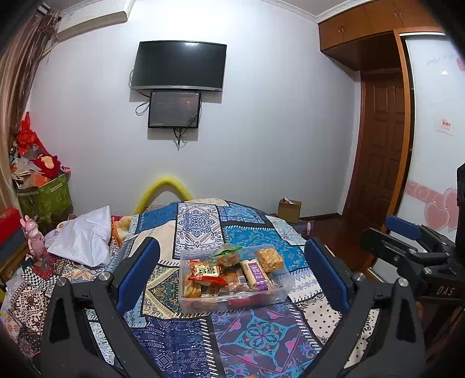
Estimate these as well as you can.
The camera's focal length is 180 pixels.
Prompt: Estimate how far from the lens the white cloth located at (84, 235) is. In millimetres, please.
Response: Around 625 mm.

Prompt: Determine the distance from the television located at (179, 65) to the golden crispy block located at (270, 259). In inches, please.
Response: Straight line: 54.0 in.

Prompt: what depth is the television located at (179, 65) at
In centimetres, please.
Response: Its depth is about 107.0 cm.

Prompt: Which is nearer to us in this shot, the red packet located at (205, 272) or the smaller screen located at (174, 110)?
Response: Closer: the red packet

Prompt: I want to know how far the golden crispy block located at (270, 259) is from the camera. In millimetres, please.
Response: Around 388 mm.

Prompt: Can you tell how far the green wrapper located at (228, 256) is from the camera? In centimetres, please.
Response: Looks like 39.0 cm.

